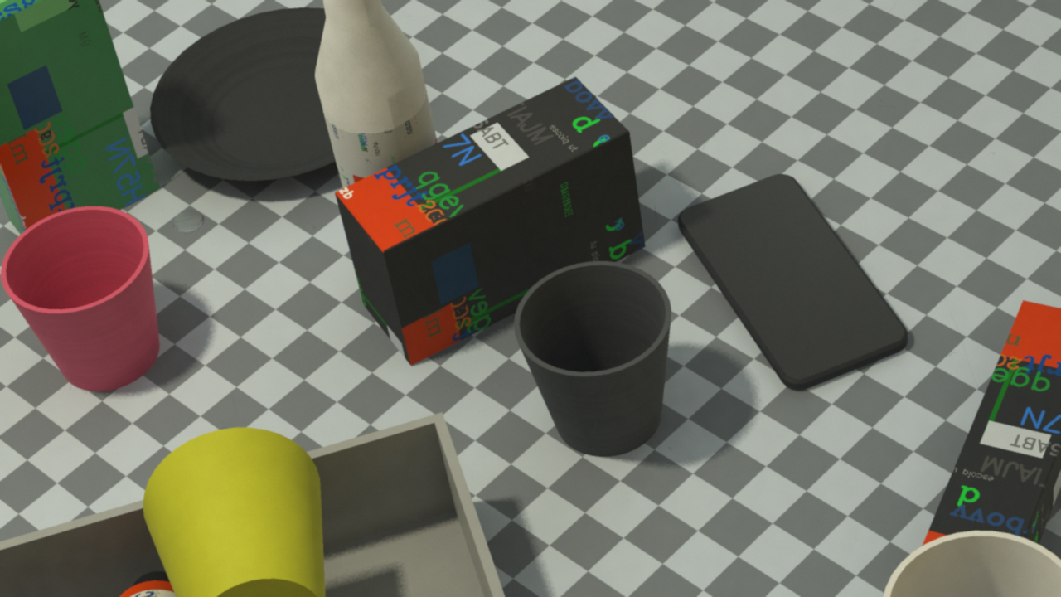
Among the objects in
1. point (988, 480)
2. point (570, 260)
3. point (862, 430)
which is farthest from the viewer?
point (570, 260)

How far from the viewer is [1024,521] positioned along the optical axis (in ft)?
4.109

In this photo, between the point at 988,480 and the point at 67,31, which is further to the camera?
the point at 67,31

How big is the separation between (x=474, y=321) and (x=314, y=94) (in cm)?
24.7

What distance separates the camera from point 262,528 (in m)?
1.201

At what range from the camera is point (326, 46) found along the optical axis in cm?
138.5

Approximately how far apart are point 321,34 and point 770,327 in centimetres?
40.0

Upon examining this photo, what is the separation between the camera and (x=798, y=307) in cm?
141.5

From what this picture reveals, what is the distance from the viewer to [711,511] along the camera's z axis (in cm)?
133.1

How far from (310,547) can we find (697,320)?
31.6 cm

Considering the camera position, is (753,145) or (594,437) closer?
(594,437)

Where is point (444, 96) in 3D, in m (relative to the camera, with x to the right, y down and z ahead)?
(-0.055, -0.129, 1.595)

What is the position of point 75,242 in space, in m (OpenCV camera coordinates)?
(-0.266, -0.033, 1.456)

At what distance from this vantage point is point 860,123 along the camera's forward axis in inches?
60.12

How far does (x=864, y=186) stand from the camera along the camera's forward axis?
148.8 cm

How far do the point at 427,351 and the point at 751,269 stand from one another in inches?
7.60

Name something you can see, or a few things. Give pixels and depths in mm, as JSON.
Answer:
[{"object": "plate", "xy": [247, 99], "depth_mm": 1612}, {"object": "phone", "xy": [792, 282], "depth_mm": 1430}]

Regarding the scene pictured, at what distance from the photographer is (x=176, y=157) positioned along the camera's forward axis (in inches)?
61.06
